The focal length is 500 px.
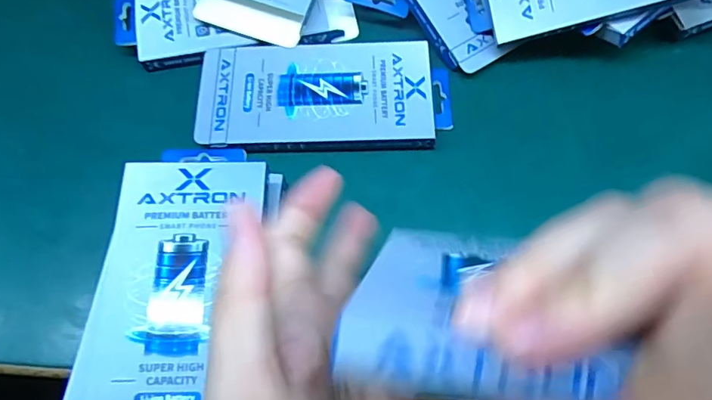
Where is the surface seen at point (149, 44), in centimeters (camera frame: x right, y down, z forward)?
(-14.4, -10.8, 35.4)

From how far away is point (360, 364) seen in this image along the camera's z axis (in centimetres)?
12.3

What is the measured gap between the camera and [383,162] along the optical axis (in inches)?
12.98

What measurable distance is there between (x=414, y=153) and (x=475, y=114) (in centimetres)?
5.2

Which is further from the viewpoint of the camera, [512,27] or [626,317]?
[512,27]

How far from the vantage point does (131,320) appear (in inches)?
9.91

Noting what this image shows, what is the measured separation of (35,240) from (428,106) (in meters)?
0.456

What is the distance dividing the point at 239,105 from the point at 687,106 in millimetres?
307

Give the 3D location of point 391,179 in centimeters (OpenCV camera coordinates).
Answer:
(2.3, -1.3, 32.8)

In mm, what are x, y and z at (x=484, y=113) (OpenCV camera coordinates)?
(88, -59, 342)

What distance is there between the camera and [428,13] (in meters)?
0.352

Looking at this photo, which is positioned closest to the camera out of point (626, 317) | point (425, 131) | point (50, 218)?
point (626, 317)

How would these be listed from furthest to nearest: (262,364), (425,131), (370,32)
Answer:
(370,32)
(425,131)
(262,364)

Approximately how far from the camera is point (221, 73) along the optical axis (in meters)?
0.346

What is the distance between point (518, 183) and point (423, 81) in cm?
9.3

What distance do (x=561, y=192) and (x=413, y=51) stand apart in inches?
5.41

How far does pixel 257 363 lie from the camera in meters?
0.140

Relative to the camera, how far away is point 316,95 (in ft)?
1.106

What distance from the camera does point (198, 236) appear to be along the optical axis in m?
0.267

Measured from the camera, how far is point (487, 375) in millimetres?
119

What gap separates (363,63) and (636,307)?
10.82 inches

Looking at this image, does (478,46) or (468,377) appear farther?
(478,46)
